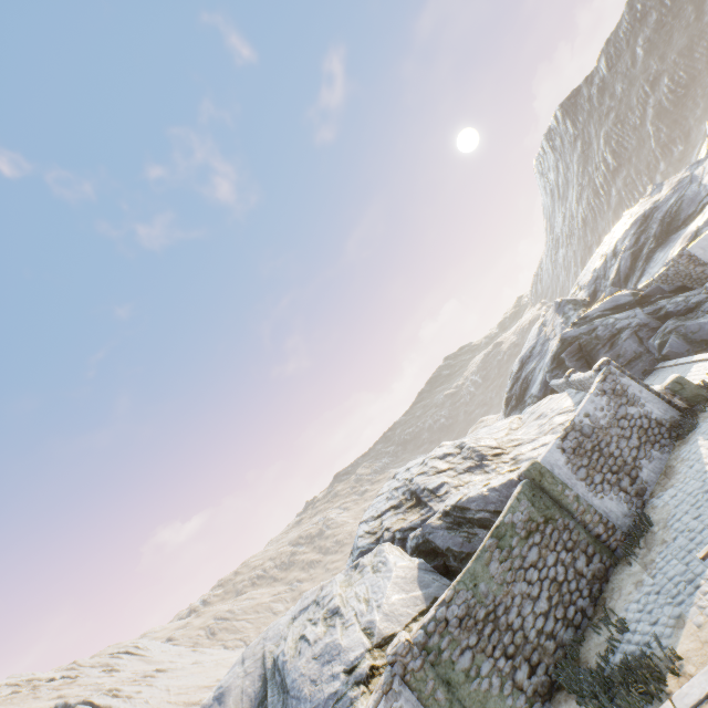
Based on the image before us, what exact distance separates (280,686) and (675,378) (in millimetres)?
16829

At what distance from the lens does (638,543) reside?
9734 mm

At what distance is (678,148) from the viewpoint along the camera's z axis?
75250 mm

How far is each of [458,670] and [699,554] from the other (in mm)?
5869

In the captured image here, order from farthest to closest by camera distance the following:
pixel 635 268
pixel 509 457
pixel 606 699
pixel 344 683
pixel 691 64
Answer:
pixel 691 64
pixel 635 268
pixel 509 457
pixel 344 683
pixel 606 699

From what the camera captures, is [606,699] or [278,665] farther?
[278,665]

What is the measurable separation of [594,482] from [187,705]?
1379 inches

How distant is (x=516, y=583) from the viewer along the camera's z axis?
952 cm

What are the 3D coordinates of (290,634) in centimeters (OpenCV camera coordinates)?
(-227, 1000, 1262)

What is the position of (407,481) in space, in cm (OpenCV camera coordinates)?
(334, 795, 2203)

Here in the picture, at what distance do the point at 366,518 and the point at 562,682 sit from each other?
46.4ft

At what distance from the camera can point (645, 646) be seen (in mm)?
7273

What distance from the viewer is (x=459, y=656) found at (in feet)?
28.2

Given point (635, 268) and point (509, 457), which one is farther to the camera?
point (635, 268)

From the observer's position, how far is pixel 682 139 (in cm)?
7450

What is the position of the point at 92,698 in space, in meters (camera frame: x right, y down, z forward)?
(-20.77, 27.36, 28.11)

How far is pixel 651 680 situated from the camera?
6336mm

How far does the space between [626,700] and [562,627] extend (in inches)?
103

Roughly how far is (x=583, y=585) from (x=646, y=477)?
4.29 meters

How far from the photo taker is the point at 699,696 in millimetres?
5711

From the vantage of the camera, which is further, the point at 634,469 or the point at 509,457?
the point at 509,457

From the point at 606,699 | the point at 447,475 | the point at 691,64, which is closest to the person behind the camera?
the point at 606,699

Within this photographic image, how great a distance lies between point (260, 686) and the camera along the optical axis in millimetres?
11977
